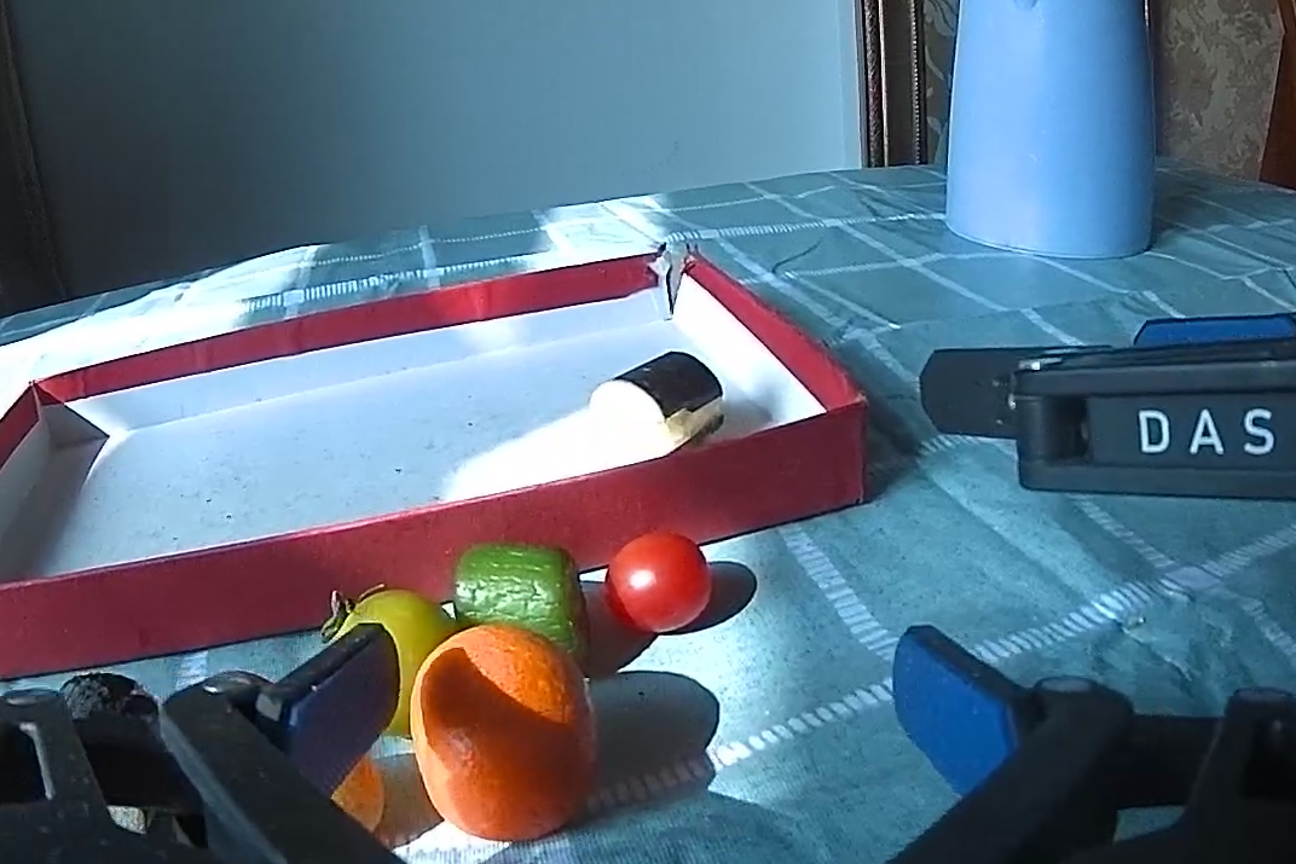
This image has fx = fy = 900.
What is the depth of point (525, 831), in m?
0.163
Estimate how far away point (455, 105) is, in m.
1.153
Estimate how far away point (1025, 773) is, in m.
0.077
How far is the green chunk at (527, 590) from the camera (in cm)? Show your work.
Actual size ≈ 3.3 cm
Endpoints: (454, 567), (585, 609)
Apparent size = √((585 - 454)² + (609 - 567)²) = 138 px
Depth = focal length · actual size / apparent size = 900 · 3.3 / 138 = 21.5 cm
